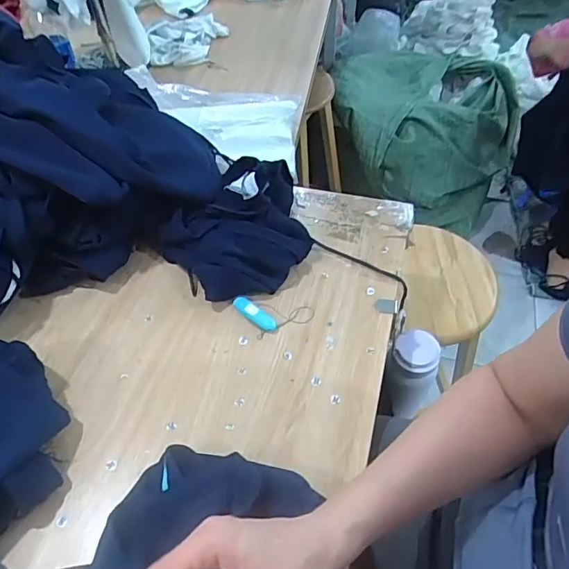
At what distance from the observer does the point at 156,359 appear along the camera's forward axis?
59.3cm

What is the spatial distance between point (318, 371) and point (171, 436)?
0.181 m

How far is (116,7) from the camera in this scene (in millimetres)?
874

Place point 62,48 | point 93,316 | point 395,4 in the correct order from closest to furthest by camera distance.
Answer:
point 93,316 → point 62,48 → point 395,4

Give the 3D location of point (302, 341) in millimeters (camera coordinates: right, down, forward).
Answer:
(22, 71, 602)

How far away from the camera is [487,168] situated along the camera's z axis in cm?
158.2

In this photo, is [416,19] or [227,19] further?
[416,19]

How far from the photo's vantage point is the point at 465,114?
1504 mm

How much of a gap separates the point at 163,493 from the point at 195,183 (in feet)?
1.258

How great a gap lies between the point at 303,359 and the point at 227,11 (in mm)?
1052

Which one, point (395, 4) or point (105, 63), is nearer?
point (105, 63)

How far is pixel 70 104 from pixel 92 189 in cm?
12.5

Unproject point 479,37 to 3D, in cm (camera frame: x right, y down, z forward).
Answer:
(67.3, -85.2, 167.7)

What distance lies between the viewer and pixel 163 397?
0.562 meters

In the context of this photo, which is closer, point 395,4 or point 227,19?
point 227,19

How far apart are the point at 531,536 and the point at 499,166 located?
146.3 centimetres

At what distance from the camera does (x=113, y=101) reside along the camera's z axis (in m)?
0.666

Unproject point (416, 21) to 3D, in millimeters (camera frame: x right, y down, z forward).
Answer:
(486, -968, 1788)

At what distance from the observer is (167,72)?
110.7cm

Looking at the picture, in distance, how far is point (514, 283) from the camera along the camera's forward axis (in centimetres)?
157.5

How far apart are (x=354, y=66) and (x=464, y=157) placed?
443 mm

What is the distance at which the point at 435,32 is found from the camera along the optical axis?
1.761m

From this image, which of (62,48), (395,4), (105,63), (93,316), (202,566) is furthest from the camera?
(395,4)
